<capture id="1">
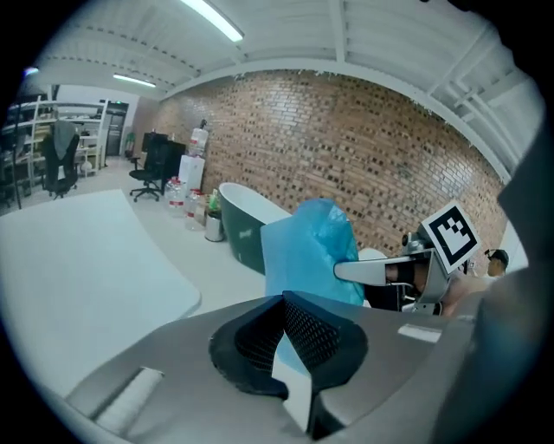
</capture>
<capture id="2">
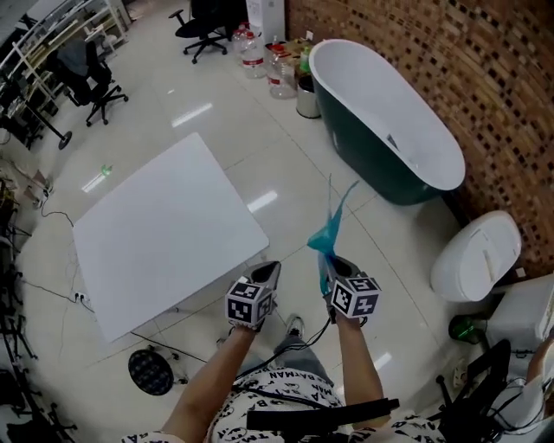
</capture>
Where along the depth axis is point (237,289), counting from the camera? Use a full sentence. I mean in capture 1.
The photo places point (237,289) at a depth of 96.0cm.

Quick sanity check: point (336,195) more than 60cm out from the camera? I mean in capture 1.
yes

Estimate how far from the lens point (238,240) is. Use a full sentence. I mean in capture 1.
From where the picture was taken, point (238,240) is about 114.4cm away.

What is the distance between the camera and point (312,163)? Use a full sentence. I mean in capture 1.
Judging by eye, point (312,163) is 133.7cm from the camera.

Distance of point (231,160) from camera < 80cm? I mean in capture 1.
no

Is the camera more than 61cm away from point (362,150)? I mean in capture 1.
yes

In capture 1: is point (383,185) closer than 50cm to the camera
no

